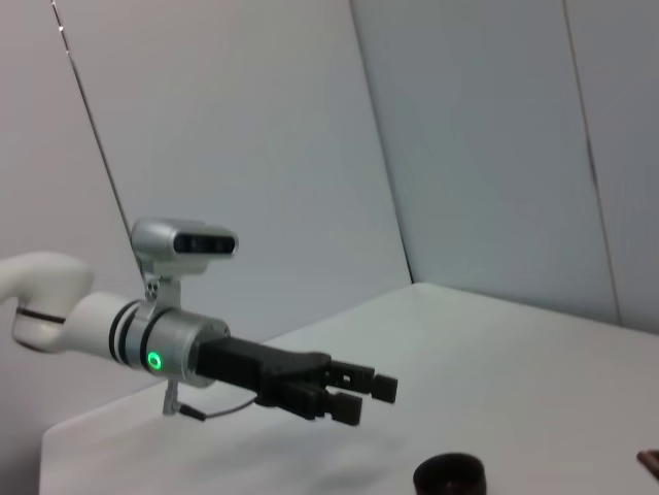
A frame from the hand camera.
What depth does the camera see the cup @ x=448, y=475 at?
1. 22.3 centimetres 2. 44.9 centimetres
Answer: 2
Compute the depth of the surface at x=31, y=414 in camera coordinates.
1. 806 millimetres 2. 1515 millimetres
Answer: 1
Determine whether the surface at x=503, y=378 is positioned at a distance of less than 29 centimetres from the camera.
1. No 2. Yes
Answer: 1
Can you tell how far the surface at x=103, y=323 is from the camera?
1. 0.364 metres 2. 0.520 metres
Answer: 2
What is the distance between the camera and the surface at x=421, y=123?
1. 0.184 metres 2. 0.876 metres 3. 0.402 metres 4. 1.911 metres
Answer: 2
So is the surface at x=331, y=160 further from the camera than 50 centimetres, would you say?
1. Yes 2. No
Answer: 1
